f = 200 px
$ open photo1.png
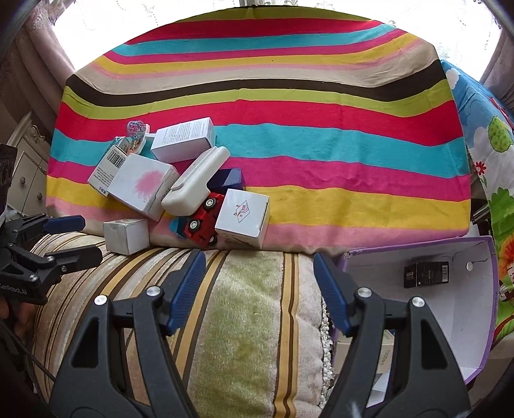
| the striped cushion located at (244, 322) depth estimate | 11.4 centimetres |
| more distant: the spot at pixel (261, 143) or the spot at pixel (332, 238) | the spot at pixel (261, 143) |
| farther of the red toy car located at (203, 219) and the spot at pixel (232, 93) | the spot at pixel (232, 93) |
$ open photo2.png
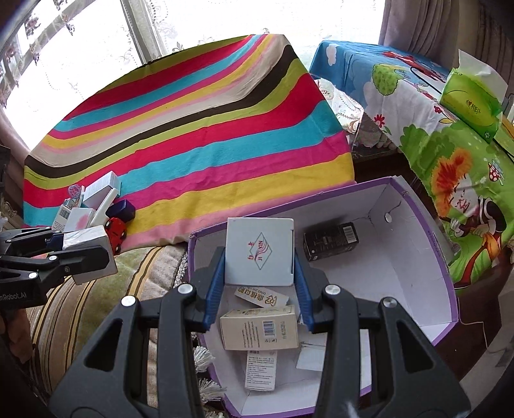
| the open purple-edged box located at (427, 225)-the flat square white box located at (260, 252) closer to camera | the flat square white box |
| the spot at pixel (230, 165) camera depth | 31.1 centimetres |
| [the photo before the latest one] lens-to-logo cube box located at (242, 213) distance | 16.9 centimetres |
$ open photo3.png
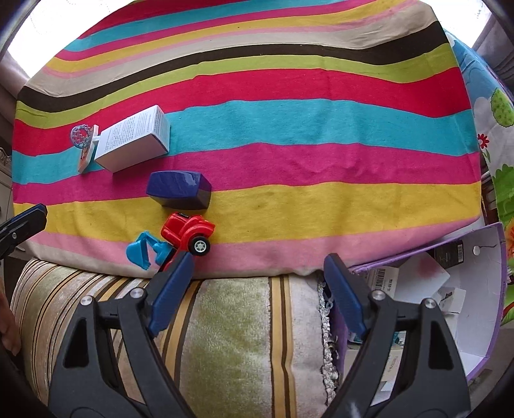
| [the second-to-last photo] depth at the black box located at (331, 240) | 28.5 centimetres |
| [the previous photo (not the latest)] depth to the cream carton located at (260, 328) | 21.6 centimetres |
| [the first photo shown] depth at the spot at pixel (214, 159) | 19.5 centimetres |
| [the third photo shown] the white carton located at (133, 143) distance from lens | 15.6 centimetres |
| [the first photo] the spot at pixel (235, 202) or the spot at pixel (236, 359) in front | the spot at pixel (236, 359) |
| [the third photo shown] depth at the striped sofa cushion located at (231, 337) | 9.7 centimetres |
